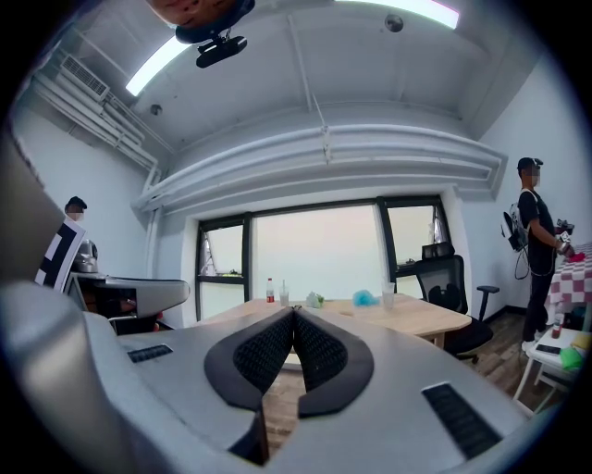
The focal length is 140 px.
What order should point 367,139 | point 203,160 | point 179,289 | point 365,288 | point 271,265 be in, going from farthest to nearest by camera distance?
point 271,265
point 365,288
point 203,160
point 367,139
point 179,289

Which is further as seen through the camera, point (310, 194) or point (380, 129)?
point (310, 194)

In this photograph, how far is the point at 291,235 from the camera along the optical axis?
1.661 m

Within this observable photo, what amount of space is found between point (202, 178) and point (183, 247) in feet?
3.152

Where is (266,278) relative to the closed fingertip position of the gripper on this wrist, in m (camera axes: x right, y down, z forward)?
(-0.342, 0.460, 1.488)

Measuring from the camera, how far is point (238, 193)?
153.8 centimetres

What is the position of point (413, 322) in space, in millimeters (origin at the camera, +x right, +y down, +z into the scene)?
(535, 402, 462)

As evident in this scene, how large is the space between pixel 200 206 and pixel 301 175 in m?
1.380

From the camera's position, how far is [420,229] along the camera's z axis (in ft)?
4.834

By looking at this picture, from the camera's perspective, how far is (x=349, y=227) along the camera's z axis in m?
1.561

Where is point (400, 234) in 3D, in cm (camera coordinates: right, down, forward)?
(130.2, -0.5, 150.7)

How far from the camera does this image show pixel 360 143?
1007 millimetres

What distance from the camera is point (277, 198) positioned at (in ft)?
4.691

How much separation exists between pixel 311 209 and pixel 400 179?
41.91 inches

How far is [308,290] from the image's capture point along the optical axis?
148.2 cm

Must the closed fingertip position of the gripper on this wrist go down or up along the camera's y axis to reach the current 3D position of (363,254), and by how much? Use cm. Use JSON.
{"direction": "down", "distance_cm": 16.1}

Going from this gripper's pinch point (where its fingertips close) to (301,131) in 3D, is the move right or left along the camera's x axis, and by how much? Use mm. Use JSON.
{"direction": "right", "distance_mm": 44}

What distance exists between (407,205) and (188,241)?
2.921 metres

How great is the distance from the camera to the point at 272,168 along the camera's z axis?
48.63 inches

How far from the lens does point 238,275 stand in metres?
1.598

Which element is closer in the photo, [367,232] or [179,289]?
[179,289]

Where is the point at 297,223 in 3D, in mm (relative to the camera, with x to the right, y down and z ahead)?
(14, -141, 1682)

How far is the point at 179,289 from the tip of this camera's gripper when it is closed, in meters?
0.120

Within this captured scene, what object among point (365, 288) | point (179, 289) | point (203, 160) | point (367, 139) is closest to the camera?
point (179, 289)

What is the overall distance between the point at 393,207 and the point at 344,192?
0.764 m

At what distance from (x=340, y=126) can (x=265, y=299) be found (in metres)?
1.581

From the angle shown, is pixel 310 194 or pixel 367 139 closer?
pixel 367 139
